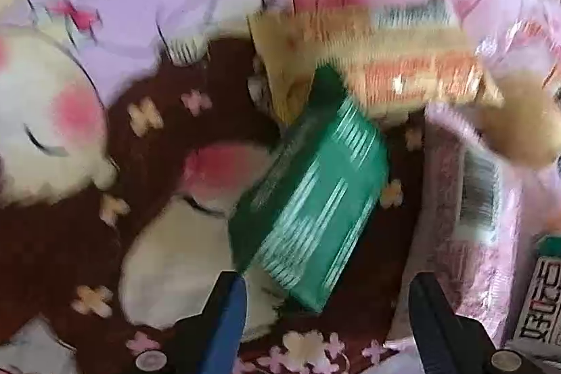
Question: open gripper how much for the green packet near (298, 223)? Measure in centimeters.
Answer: Something like 4.0 cm.

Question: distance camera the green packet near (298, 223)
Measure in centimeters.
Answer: About 13.0 cm from the camera.

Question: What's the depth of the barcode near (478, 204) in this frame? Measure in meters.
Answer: Maybe 0.158 m.

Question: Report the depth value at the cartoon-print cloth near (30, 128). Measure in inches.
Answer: 5.3 in, roughly.

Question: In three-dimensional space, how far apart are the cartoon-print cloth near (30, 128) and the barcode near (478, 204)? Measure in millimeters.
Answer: About 183 mm apart.

